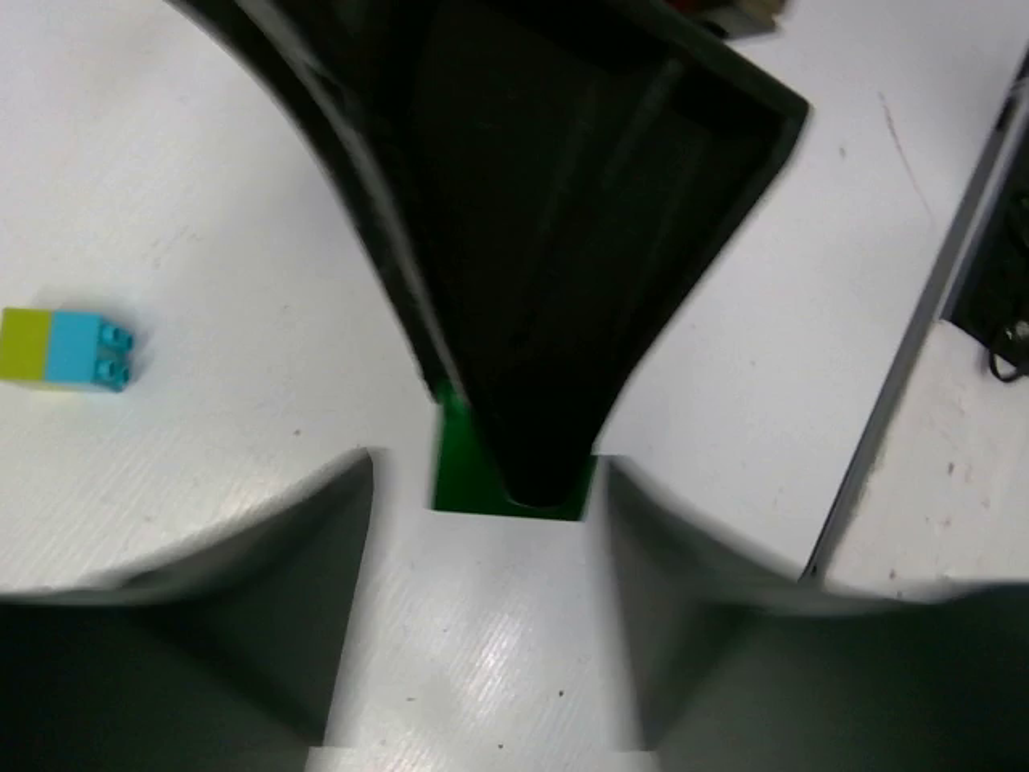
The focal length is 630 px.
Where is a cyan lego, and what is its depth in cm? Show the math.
Position in the image: (81, 349)
Edges: (62, 386), (68, 312)
Size in the image = √((68 - 62)² + (386 - 312)²) = 74 px
Real size ≈ 3.2 cm
Depth = focal length · real size / size in the image = 630 · 3.2 / 74 = 27.2 cm
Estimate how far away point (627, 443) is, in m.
0.347
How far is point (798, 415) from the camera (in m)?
0.371
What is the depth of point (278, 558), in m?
0.086
